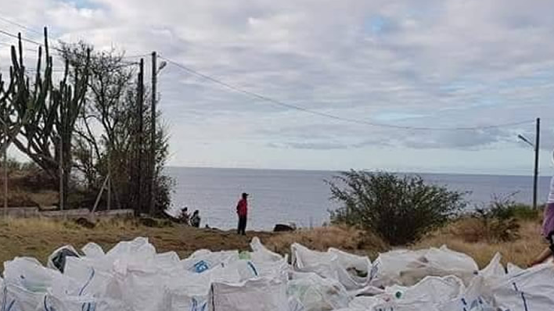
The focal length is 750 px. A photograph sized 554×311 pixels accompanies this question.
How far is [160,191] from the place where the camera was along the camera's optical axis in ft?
93.6

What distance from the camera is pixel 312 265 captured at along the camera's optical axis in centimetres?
652

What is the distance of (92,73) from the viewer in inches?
1176

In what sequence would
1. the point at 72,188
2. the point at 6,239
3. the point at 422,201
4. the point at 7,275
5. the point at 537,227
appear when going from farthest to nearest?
1. the point at 72,188
2. the point at 537,227
3. the point at 422,201
4. the point at 6,239
5. the point at 7,275

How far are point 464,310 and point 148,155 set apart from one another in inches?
903

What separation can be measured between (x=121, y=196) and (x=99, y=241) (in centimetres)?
1174

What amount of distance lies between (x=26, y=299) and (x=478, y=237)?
14449mm

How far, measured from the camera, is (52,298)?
4512 mm

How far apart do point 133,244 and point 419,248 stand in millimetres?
9148

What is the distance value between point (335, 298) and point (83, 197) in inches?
897

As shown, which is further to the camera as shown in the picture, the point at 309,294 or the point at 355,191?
the point at 355,191

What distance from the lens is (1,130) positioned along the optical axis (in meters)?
25.2

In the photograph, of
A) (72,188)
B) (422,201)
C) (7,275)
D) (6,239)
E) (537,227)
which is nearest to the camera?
(7,275)

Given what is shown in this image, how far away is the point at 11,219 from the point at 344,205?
25.4ft

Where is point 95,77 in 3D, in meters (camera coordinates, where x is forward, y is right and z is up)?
(29.94, -7.25, 3.12)

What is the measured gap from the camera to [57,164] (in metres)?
26.3

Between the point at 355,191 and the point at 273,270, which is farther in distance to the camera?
the point at 355,191

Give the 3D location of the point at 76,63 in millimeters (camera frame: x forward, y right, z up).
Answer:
(29302, -7871, 3615)

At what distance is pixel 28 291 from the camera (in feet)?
15.8

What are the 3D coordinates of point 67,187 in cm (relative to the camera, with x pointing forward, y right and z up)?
(2649, -750, -112)

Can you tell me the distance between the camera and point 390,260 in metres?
6.55

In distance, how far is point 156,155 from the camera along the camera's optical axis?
27.7 m

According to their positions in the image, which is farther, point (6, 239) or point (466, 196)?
point (466, 196)
